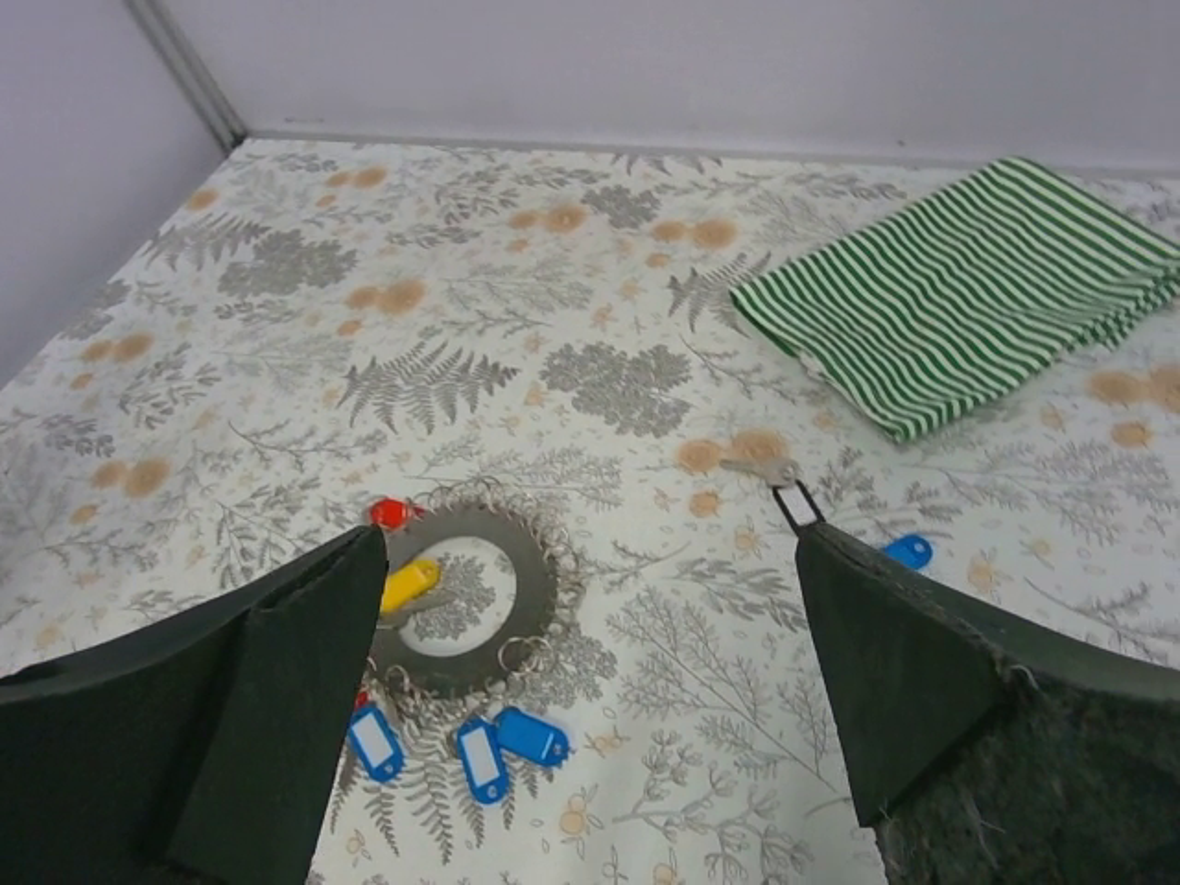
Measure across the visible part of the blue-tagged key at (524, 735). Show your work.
Actual span ~ 4.6 cm
Endpoints: (496, 723), (569, 755)
Span in pixels = sqrt((569 - 496)**2 + (755 - 723)**2) = 80 px
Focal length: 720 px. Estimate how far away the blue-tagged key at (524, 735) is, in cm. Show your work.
Depth = focal length * actual span / span in pixels = 720 * 4.6 / 80 = 41.4 cm
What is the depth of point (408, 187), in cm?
77.2
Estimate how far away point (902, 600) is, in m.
0.102
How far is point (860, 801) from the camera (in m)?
0.116
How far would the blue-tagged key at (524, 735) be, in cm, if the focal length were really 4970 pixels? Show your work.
Depth = focal length * actual span / span in pixels = 4970 * 4.6 / 80 = 285.8 cm
